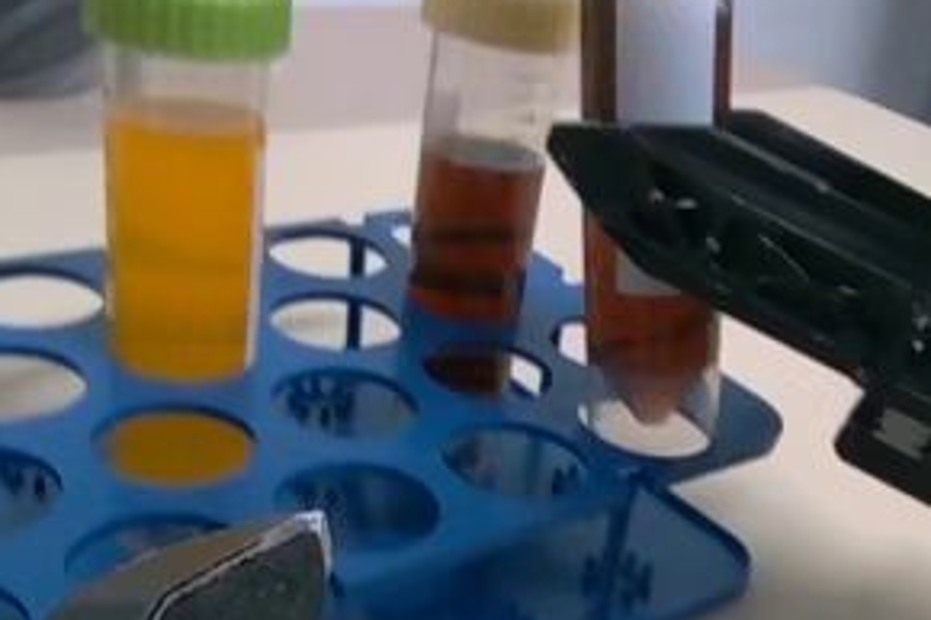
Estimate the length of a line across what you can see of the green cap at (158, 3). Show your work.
Physical size ≈ 3.7 cm
Opposite edges: (85, 3), (290, 3)
Size in pixels = 290 - 85 = 205 px
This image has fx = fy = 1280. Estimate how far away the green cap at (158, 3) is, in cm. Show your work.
Distance = focal length * physical size / size in pixels = 1280 * 3.7 / 205 = 23.1 cm
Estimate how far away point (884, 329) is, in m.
0.236
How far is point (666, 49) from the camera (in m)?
0.247
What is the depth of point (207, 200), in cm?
25.0
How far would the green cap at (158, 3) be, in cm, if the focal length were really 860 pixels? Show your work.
Distance = focal length * physical size / size in pixels = 860 * 3.7 / 205 = 15.5 cm
